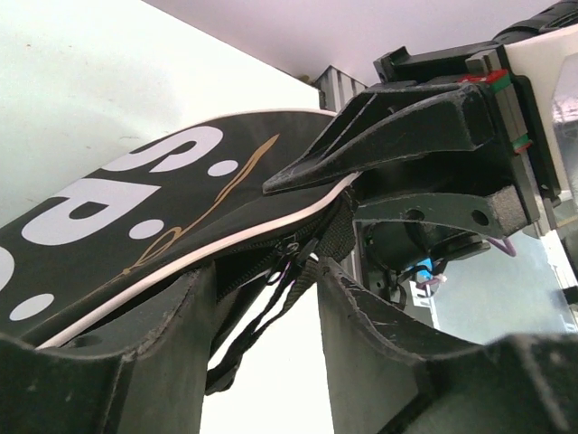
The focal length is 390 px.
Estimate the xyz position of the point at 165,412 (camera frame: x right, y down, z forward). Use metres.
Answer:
(-0.024, 0.039, 0.075)

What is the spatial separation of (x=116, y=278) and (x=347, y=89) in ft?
1.780

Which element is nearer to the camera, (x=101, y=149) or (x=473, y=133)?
(x=473, y=133)

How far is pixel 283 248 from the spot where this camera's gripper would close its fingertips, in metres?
0.010

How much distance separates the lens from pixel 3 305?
0.522 ft

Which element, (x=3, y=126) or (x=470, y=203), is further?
(x=3, y=126)

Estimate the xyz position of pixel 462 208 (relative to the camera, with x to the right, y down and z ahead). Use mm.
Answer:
(72, -4, 166)

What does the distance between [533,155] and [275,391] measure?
26.6cm

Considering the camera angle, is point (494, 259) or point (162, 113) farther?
point (494, 259)

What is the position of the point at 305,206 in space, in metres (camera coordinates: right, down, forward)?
(0.007, -0.004, 0.163)

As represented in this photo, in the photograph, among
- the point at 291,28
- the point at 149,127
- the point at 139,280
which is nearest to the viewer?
the point at 139,280

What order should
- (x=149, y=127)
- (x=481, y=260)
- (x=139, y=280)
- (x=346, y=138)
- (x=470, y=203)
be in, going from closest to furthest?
(x=139, y=280) < (x=470, y=203) < (x=346, y=138) < (x=149, y=127) < (x=481, y=260)

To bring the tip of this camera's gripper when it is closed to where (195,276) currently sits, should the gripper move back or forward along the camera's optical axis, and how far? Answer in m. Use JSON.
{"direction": "back", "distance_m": 0.031}

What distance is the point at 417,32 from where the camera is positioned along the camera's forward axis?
581 millimetres

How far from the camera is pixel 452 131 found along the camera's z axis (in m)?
0.146

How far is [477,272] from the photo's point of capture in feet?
1.935

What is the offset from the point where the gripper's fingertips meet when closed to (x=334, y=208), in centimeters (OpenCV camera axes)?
(2.9, -2.2, 2.3)

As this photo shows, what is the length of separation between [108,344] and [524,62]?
0.506 feet

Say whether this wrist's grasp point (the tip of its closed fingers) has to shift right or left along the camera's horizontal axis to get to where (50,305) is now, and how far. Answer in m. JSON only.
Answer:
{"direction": "left", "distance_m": 0.089}

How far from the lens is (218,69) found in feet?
1.560

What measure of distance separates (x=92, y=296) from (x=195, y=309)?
6.5 centimetres

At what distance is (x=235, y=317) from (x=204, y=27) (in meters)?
0.514

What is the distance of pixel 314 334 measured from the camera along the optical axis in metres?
0.377

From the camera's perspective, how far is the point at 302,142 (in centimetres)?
25.1

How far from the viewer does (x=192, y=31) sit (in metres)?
0.481

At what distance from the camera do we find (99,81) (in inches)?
14.49

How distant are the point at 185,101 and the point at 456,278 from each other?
42.8 cm
